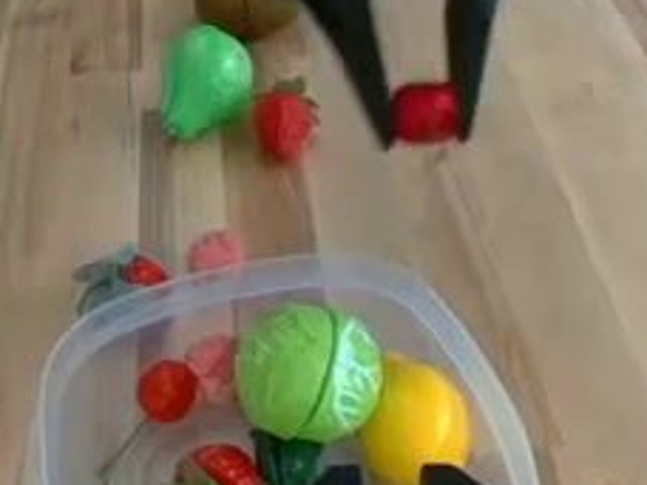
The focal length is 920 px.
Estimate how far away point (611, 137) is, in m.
0.54
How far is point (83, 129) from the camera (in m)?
0.54
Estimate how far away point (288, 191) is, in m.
0.50
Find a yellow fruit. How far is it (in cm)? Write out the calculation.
Pixel: (415, 432)
Opposite edges: (374, 413), (465, 444)
Size in pixels = √((465 - 374)² + (444 - 413)²) = 96 px
True size ≈ 3.8 cm
Depth = focal length · true size / size in pixels = 920 · 3.8 / 96 = 36.4 cm
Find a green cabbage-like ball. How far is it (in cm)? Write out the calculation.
Pixel: (307, 355)
Opposite edges: (236, 372), (381, 372)
Size in pixels = 381 - 236 = 145 px
True size ≈ 5.4 cm
Depth = focal length · true size / size in pixels = 920 · 5.4 / 145 = 34.3 cm
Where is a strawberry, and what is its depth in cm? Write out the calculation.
Pixel: (282, 106)
Opposite edges: (270, 91), (301, 152)
Size in pixels = √((301 - 270)² + (152 - 91)²) = 68 px
True size ≈ 3.7 cm
Depth = focal length · true size / size in pixels = 920 · 3.7 / 68 = 50.1 cm
